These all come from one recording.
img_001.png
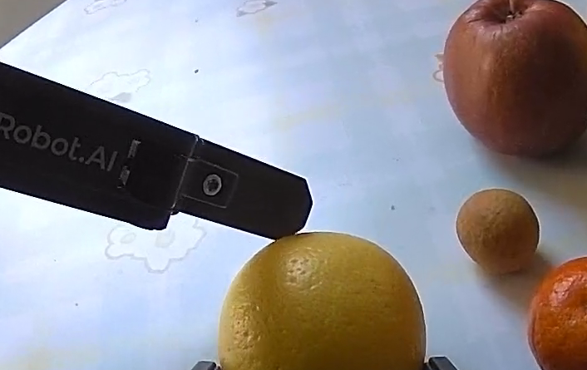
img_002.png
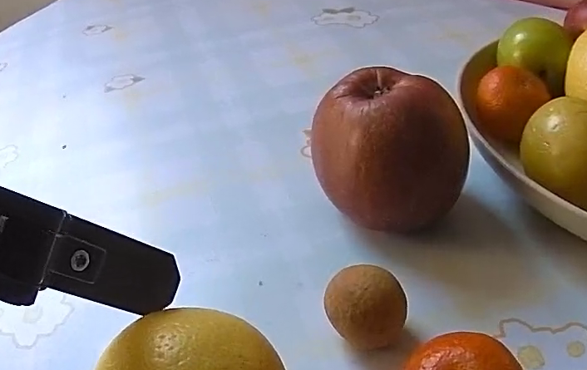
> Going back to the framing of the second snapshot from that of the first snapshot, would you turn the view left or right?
right
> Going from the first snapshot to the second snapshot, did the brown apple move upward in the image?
no
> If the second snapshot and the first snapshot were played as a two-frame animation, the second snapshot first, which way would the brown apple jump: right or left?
right
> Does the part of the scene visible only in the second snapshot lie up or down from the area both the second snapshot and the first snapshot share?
up
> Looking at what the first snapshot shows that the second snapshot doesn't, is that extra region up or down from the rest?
down
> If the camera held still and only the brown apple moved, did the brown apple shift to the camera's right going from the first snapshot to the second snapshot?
no
